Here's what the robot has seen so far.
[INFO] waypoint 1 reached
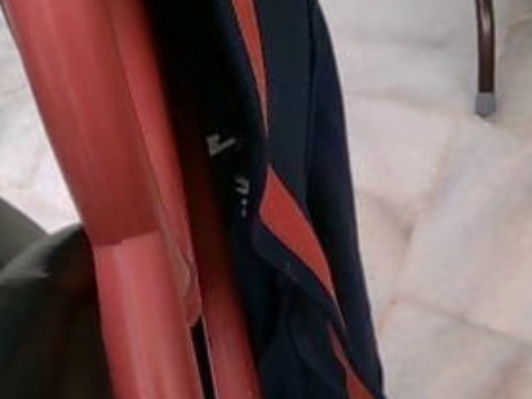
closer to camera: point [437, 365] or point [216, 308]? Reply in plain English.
Point [216, 308], by the look of it.
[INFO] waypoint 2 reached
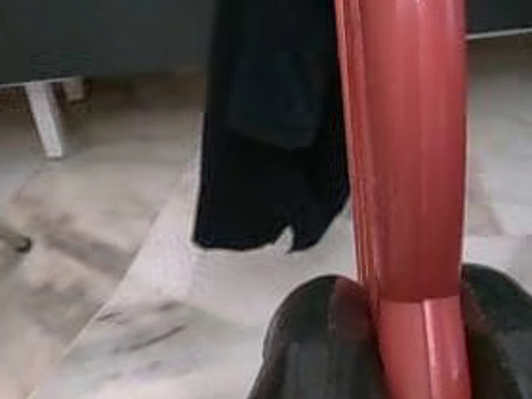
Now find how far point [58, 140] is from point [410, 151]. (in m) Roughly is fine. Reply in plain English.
It comes to 1.48 m.
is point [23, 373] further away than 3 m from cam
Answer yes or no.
No.
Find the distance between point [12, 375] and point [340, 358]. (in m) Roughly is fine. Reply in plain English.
Around 1.09 m, point to point.
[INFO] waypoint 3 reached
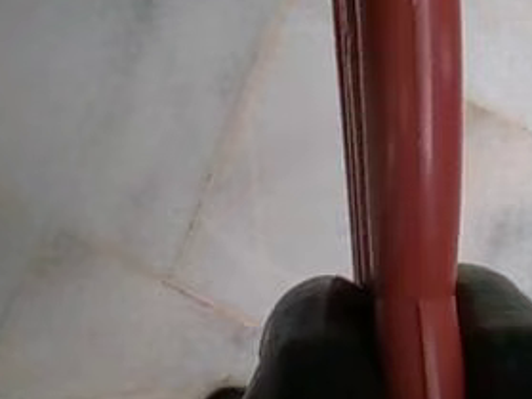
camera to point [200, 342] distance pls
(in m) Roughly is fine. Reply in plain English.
It's roughly 0.61 m from the lens.
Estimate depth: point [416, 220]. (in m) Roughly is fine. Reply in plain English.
Around 0.07 m.
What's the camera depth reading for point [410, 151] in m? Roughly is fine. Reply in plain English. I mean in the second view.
Somewhere near 0.07 m.
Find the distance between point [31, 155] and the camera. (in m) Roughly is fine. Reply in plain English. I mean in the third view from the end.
Around 0.95 m.
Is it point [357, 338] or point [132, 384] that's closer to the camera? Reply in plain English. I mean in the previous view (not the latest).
The nearer one is point [357, 338].
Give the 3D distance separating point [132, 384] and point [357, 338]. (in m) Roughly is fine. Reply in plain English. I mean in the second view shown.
~1.01 m
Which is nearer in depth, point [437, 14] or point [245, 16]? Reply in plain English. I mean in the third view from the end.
Pretty sure it's point [245, 16].
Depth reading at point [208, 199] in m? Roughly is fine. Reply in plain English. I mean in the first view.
It's roughly 0.13 m from the lens.
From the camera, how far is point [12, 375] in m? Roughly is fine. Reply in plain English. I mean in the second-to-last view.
Somewhere near 1.07 m.
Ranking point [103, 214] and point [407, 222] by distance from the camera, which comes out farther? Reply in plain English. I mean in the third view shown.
It's point [103, 214].
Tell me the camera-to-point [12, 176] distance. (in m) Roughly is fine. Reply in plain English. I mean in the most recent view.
0.62 m.
